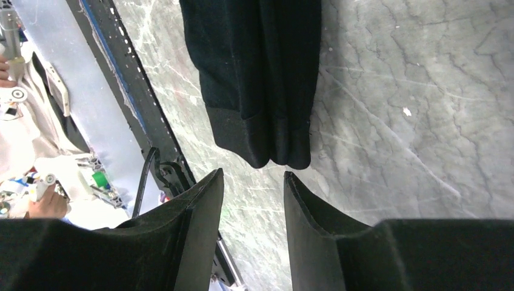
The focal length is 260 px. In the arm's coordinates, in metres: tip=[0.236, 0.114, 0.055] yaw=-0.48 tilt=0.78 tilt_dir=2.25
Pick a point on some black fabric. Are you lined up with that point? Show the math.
Black fabric: at (254, 37)
Spot straight below the gripper: (276, 160)
Error right in the picture ≈ -0.008 m
Error up in the picture ≈ 0.071 m
Picture right, in the arm's axes = (cos(yaw), sin(yaw)) = (cos(-0.48), sin(-0.48)) = (0.887, -0.462)
Picture up, in the arm's axes = (-sin(yaw), cos(yaw)) = (0.462, 0.887)
Move = error right * picture right + error up * picture up = -0.008 * (0.887, -0.462) + 0.071 * (0.462, 0.887) = (0.026, 0.067) m
Goal = tip + move = (0.236, 0.114) + (0.026, 0.067) = (0.262, 0.181) m
Distance to move = sqrt(0.026^2 + 0.067^2) = 0.072 m
Lined up (within 0.02 m)? 0.072 >= 0.02, so no
